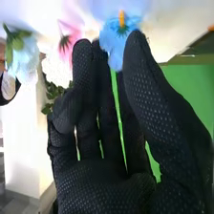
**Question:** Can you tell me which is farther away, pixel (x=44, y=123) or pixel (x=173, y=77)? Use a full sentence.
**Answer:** Of pixel (x=44, y=123) and pixel (x=173, y=77), the camera is farther from pixel (x=44, y=123).

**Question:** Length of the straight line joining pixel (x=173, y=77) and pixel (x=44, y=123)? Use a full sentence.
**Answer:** In the real scene, pixel (x=173, y=77) and pixel (x=44, y=123) are separated by 2.78 m, point to point.

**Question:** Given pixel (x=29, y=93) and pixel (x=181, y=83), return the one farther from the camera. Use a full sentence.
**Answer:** Of pixel (x=29, y=93) and pixel (x=181, y=83), the one farther from the camera is pixel (x=29, y=93).

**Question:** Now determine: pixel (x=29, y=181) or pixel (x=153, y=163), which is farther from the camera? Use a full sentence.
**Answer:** Of the two, pixel (x=29, y=181) and pixel (x=153, y=163), the farther is pixel (x=29, y=181).

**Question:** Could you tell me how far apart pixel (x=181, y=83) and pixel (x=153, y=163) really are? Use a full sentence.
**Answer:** Pixel (x=181, y=83) and pixel (x=153, y=163) sit about 0.57 m from each other.

